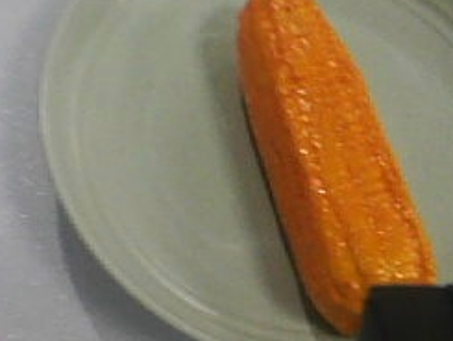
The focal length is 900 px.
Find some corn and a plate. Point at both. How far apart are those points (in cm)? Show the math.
Corn: at (350, 221), depth ≈ 28.5 cm
Plate: at (152, 165), depth ≈ 32.9 cm
Offset in the image plane ≈ 6.4 cm
Depth offset = 32.9 - 28.5 = 4.4 cm
Total distance = √(offset in the image plane² + depth offset²) = √(6.4² + 4.4²) = 7.8 cm
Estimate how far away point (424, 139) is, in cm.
34.7
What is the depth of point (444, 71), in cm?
36.2
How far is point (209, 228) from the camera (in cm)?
32.0
